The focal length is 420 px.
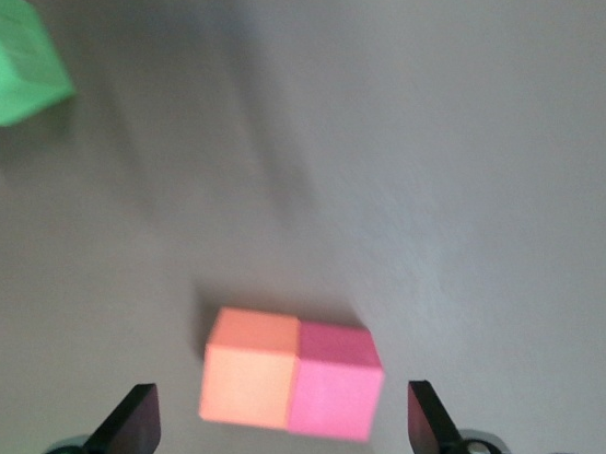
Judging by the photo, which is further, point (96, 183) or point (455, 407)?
point (455, 407)

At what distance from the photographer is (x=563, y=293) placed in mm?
339

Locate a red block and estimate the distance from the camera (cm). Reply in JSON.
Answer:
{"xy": [334, 382], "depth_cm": 29.2}

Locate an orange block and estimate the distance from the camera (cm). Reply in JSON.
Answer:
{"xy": [248, 368], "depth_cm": 28.8}

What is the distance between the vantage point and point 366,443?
37.3cm

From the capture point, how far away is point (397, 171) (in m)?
0.316

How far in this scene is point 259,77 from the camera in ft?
0.985

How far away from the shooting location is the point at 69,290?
13.24 inches

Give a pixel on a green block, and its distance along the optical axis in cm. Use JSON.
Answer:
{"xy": [6, 55], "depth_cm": 24.7}

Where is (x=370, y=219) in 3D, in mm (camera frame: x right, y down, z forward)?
(52, -6, 324)

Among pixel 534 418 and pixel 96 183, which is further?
pixel 534 418

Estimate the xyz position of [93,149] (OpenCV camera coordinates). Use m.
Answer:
(-0.153, -0.057, 0.312)

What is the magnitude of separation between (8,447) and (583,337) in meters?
0.505

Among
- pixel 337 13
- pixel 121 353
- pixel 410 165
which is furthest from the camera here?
pixel 121 353

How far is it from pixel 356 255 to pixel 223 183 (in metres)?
0.115

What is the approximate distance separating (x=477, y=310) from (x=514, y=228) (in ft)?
0.239

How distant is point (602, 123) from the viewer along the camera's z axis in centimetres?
30.8

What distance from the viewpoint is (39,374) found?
13.89 inches

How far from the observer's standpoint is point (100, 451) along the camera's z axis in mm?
112

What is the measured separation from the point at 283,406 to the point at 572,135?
11.43 inches
